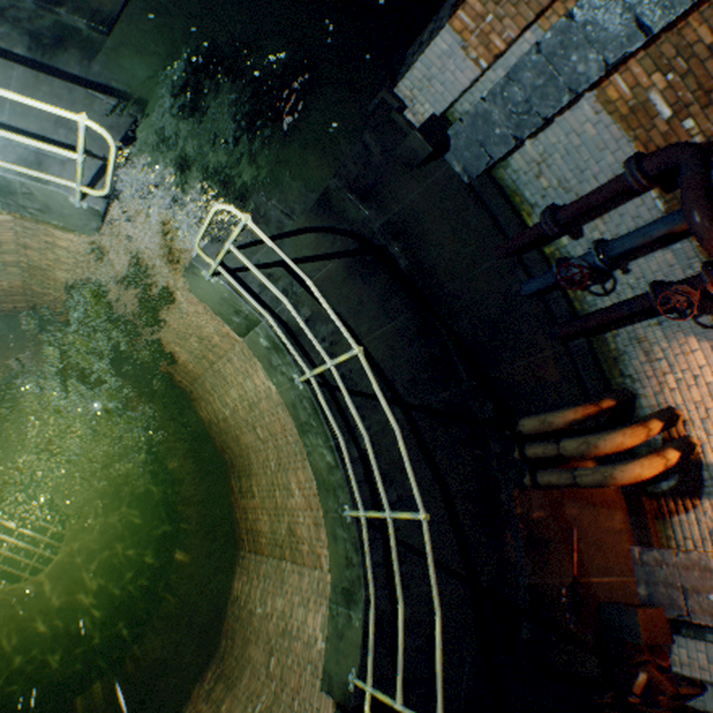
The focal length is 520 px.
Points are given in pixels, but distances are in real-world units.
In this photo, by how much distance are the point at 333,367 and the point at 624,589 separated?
4.34m

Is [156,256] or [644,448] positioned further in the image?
[644,448]

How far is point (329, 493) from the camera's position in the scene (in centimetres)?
566

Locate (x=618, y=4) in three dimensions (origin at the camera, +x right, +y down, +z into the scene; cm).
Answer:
(227, -311, 464)

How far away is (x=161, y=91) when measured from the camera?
5.57 metres

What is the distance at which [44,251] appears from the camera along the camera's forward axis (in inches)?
250

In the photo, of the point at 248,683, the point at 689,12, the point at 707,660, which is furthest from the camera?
the point at 248,683

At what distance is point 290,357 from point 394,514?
1.85 metres

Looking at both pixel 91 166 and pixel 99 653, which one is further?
pixel 99 653

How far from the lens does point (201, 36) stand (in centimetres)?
603

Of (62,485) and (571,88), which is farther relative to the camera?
(62,485)

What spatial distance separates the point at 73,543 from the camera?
1315 cm

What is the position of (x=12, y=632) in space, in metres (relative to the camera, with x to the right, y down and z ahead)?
(-8.44, 6.71, 12.23)

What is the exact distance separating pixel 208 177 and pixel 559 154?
3.97 metres

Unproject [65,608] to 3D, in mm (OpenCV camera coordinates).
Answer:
(-7464, 6388, 12888)

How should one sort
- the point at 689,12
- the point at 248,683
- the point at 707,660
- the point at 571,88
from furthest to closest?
the point at 248,683 > the point at 707,660 > the point at 571,88 > the point at 689,12

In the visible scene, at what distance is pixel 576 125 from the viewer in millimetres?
5669

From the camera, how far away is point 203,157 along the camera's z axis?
5.67 meters

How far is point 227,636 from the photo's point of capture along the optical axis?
28.8 feet

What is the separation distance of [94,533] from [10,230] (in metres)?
10.4

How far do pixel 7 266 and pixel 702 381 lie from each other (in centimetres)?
865

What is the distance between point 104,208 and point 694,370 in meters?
6.29

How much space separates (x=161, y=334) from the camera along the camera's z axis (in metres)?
7.99
